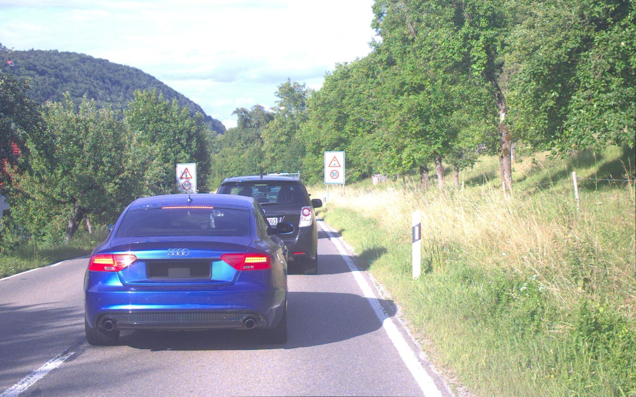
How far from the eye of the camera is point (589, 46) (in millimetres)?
25649

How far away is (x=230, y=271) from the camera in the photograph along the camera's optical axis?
9.49 metres

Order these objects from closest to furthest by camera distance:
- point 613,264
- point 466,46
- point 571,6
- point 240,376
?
point 240,376 < point 613,264 < point 571,6 < point 466,46

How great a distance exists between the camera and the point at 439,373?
915 centimetres

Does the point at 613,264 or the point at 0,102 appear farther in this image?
the point at 0,102

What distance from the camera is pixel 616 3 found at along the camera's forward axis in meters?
24.0

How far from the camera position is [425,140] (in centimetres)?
4343

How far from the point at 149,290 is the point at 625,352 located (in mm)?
3832

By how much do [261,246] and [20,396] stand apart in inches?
99.1

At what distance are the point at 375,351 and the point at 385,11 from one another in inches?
1493

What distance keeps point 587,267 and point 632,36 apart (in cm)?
1291

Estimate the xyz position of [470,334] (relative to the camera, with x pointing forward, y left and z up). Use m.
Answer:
(10.43, -1.42, -1.28)

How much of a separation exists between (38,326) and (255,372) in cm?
395

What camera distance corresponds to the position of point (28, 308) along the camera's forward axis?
1393 cm

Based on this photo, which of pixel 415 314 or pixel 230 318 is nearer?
pixel 230 318

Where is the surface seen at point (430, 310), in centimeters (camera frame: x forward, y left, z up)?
(1284, -129, -130)

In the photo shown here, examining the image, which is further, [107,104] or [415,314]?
[107,104]

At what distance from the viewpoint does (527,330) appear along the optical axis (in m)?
10.1

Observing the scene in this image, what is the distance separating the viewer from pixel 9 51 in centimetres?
3029

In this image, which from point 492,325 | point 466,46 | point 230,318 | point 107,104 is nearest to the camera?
point 230,318

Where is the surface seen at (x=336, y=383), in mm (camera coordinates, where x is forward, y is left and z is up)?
(8599, -152, -1423)

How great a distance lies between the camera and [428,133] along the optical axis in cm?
4424

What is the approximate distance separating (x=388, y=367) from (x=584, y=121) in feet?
57.1
